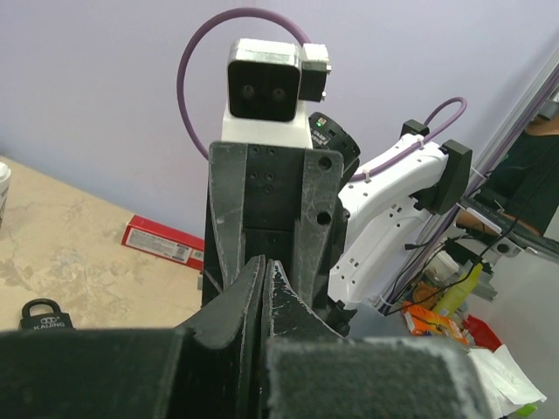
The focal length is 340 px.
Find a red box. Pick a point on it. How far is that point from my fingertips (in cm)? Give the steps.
Where the fingertips would meet: at (266, 268), depth ≈ 14.8 cm
Red box: at (152, 237), depth ≈ 65.5 cm
Ahead = object depth − fingertip depth = 65.5 − 14.8 = 50.7 cm
Right of the fingertips ≈ -24.8 cm
Down from the fingertips ≈ 2.5 cm
Distance = √(ahead² + right² + down²) = √(50.7² + (-24.8)² + 2.5²) = 56.5 cm
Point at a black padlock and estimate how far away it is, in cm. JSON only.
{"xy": [57, 319], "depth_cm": 42.9}
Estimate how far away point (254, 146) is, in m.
0.20
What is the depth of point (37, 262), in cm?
52.2
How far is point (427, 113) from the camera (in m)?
0.73
